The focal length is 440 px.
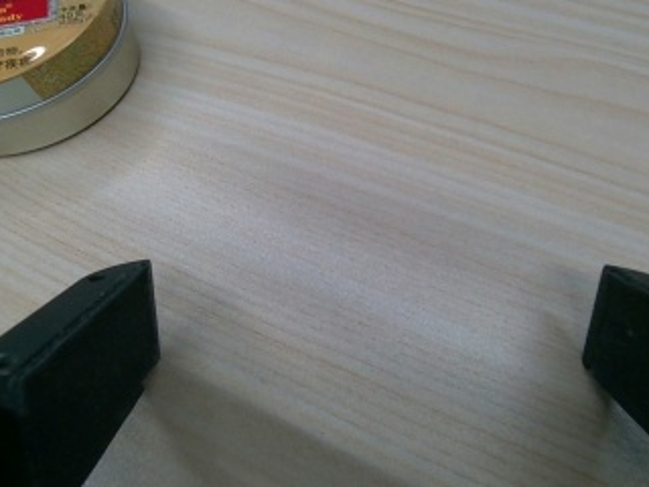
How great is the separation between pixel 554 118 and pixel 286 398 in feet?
0.351

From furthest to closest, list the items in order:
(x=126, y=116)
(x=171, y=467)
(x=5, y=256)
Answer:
(x=126, y=116), (x=5, y=256), (x=171, y=467)

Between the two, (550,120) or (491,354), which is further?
(550,120)

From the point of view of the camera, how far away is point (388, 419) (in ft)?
0.294

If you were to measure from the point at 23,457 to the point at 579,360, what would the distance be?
10.1 centimetres

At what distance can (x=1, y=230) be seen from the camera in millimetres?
110

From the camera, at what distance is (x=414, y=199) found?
11.4cm

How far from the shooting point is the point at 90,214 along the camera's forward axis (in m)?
0.112

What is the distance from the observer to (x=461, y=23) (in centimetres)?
14.7

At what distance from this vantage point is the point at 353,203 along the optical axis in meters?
0.113

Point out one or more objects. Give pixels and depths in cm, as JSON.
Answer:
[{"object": "tin", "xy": [9, 70], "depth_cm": 10.2}]

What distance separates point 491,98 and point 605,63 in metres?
0.041

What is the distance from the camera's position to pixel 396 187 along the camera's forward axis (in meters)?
0.115

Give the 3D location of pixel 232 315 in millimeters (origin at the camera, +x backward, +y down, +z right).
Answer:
(-100, 16, -21)

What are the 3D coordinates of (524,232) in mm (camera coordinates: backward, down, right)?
(-109, -3, 50)

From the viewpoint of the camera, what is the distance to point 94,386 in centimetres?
6.5

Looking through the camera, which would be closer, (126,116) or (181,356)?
(181,356)

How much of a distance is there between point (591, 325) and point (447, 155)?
0.058 meters
